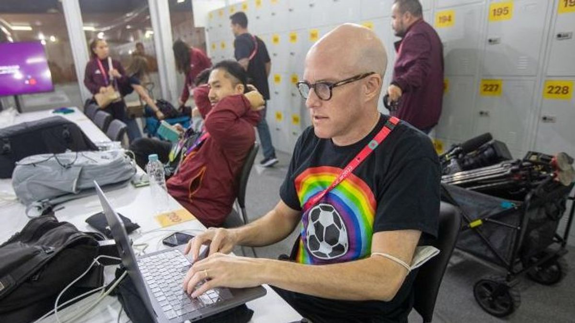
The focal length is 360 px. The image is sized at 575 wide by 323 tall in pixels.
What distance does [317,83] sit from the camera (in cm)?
102

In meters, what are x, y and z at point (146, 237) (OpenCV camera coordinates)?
(-0.49, 0.26, 1.26)

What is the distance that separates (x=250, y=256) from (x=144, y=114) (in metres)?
3.28

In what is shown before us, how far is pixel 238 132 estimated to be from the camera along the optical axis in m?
1.78

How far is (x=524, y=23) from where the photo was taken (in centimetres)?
236

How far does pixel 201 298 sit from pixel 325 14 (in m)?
3.55

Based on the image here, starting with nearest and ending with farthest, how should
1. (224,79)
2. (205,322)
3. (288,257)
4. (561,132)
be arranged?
(205,322)
(288,257)
(224,79)
(561,132)

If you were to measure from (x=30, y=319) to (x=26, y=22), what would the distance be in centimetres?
534

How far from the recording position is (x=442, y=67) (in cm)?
269

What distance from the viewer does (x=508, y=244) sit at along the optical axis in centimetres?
181

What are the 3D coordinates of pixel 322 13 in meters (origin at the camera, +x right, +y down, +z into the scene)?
(0.37, -1.56, 3.82)

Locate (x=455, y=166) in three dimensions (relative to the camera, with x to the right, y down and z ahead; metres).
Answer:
(1.01, 0.03, 2.17)

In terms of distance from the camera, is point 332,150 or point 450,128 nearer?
point 332,150

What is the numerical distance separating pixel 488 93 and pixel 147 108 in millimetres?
3872

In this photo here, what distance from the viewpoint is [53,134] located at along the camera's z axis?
2236mm

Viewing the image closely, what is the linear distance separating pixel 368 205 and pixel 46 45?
5.58m

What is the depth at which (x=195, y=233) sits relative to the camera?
49.4 inches

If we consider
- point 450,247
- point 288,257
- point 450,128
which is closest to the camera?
point 450,247

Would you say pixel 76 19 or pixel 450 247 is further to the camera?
pixel 76 19

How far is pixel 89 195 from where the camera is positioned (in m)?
1.66

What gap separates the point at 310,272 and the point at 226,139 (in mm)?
1051

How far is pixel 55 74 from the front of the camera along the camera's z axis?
5.13 m

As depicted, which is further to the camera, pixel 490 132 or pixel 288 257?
pixel 490 132
